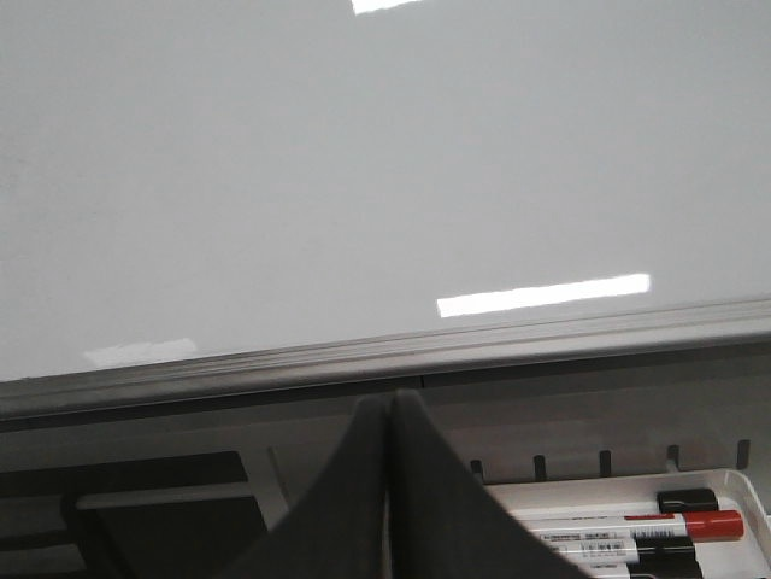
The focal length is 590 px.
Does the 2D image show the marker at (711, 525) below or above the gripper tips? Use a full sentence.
The marker at (711, 525) appears below the gripper tips in the 2D image.
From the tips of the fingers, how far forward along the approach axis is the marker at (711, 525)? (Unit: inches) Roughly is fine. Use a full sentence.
For the fingertips to be even with the marker at (711, 525), the arm must advance 7 in.
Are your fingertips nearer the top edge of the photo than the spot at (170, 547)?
Yes.
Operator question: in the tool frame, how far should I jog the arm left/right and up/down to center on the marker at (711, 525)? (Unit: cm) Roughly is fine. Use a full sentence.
To center the marker at (711, 525) on the tool axis, the gripper moves 19 cm right and 18 cm down.
